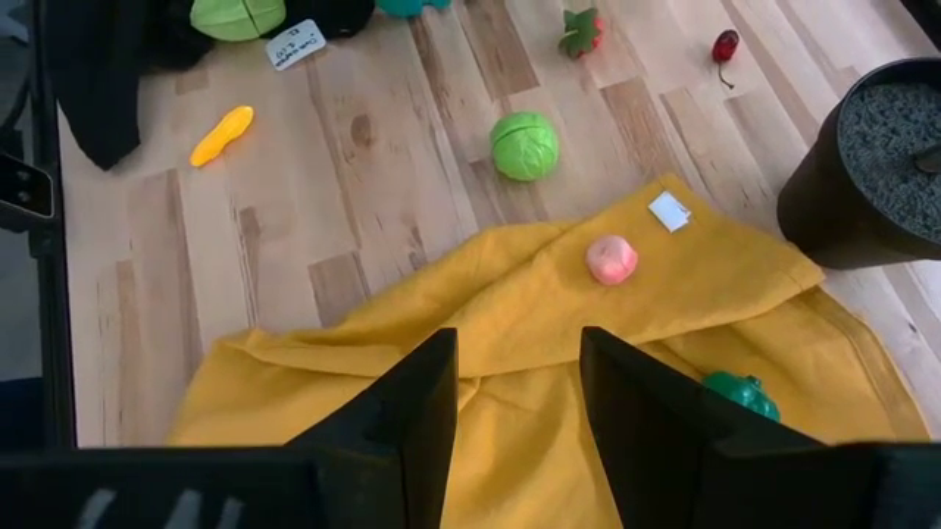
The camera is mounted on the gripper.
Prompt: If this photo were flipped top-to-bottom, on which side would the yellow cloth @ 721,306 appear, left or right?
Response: right

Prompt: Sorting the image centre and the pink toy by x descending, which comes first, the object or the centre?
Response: the object

